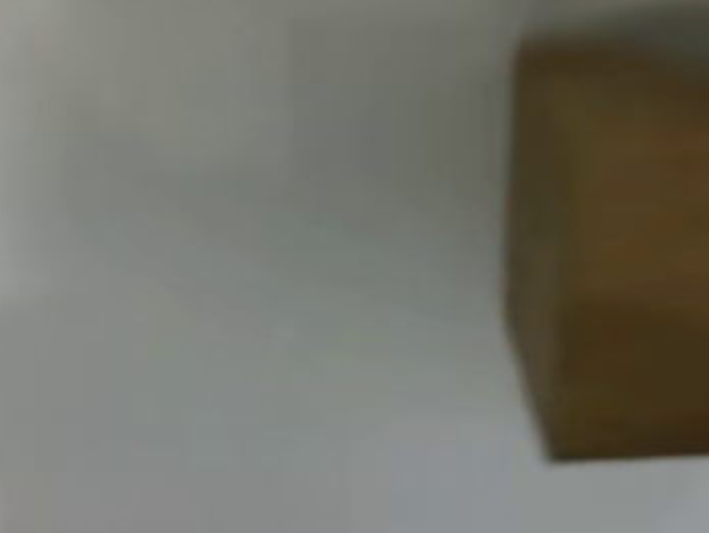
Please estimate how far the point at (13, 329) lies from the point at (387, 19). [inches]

About 2.3 in apart.

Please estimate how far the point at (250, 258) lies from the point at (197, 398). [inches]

About 0.8 in apart.

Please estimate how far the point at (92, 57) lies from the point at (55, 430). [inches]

About 1.9 in apart.

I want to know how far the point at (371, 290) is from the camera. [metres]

Around 0.150 m.

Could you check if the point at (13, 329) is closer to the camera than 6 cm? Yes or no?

No.

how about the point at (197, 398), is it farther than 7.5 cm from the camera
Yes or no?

Yes.

